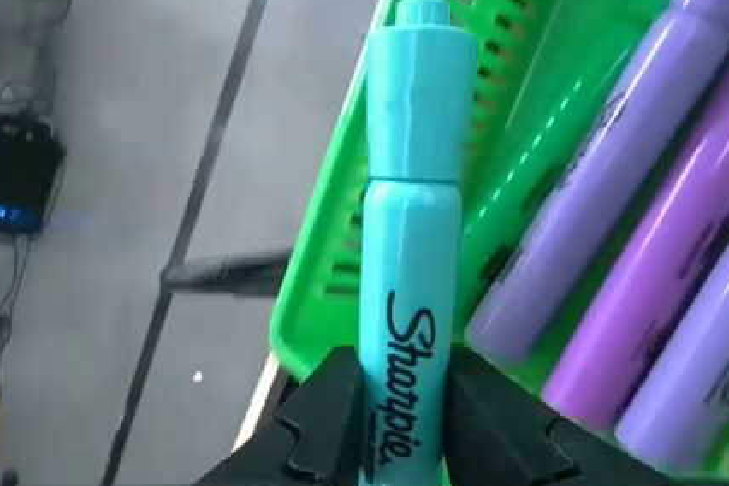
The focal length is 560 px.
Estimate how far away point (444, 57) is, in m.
0.082
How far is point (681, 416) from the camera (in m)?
0.120
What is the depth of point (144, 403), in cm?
188.9
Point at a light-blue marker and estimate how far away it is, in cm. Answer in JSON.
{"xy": [421, 52], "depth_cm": 8.2}
